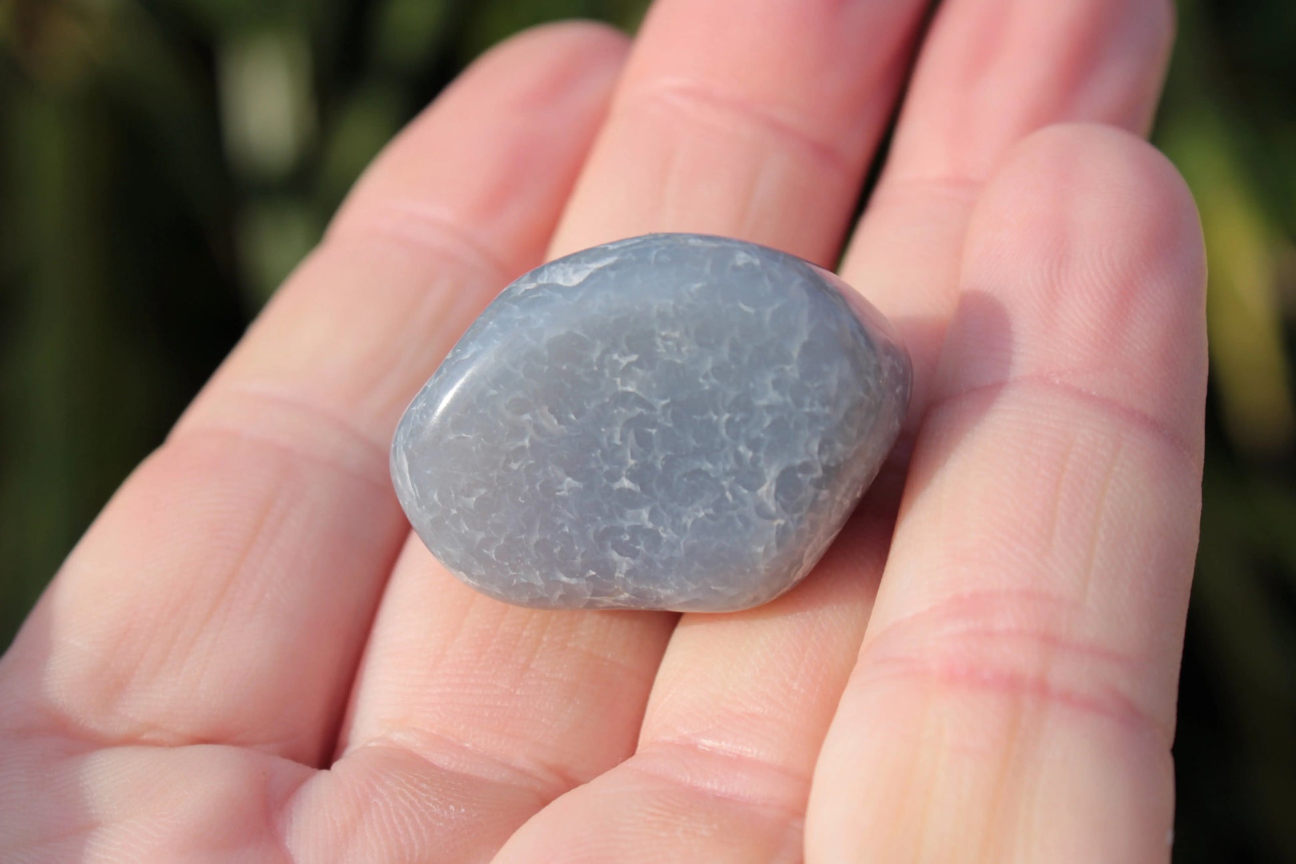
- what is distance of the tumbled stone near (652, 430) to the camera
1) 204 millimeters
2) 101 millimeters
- 2
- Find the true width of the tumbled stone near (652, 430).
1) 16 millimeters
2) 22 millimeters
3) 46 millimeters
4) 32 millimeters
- 4
